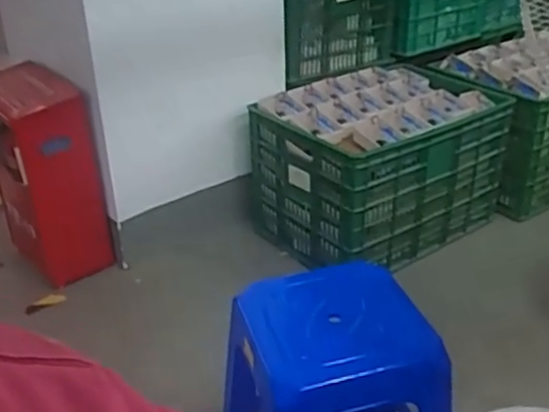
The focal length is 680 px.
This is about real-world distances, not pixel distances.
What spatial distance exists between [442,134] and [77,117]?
3.101 ft

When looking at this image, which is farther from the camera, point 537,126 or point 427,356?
point 537,126

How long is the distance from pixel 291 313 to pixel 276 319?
2.7cm

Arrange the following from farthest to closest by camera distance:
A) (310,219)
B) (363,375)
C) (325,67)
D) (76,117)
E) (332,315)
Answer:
1. (325,67)
2. (310,219)
3. (76,117)
4. (332,315)
5. (363,375)

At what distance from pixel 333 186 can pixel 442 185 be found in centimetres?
36.7

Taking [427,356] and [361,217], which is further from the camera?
[361,217]

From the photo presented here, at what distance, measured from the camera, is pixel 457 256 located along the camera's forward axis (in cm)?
194.5

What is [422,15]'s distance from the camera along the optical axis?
234.8 centimetres

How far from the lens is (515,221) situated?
6.963ft

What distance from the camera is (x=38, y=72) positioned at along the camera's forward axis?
1.838 meters

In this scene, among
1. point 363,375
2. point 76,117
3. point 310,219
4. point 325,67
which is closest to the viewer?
point 363,375

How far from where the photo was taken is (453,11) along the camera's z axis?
245.4 cm

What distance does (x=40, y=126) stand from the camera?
1.735 m

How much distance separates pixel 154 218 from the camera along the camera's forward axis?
202.6 cm

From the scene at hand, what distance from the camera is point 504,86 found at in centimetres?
208.3

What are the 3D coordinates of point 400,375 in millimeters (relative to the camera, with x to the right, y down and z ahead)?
(185, 247, 987)

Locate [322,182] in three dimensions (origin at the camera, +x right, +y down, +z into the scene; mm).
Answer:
(127, -62, 1787)

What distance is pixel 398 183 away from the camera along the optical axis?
1814 millimetres

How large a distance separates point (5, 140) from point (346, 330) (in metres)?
1.176

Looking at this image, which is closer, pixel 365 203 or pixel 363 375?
pixel 363 375

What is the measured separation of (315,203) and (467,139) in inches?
18.18

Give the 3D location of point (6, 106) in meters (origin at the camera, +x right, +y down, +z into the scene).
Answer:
(-0.662, -0.247, 1.700)

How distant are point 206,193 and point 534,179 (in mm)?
1040
